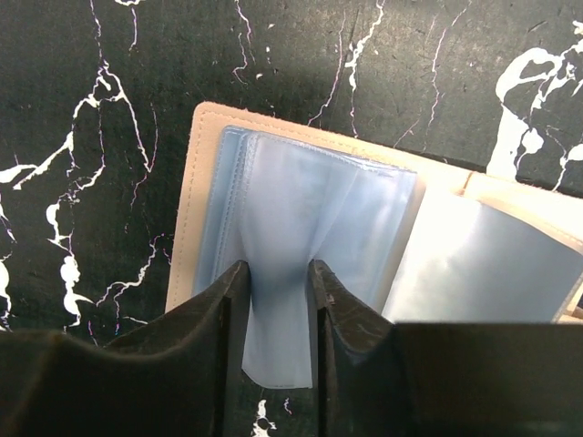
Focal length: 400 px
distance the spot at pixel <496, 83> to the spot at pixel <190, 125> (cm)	11.0
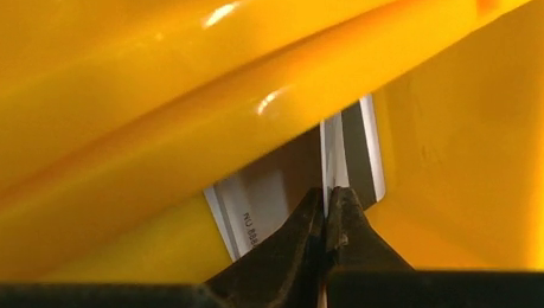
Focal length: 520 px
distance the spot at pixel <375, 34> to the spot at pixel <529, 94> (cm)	6.0
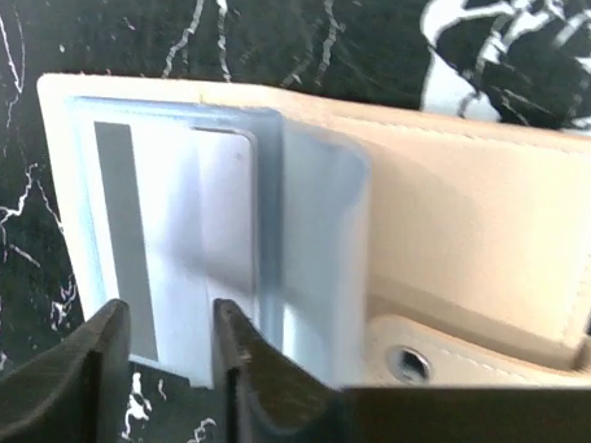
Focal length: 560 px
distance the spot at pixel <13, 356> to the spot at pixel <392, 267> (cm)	20.3
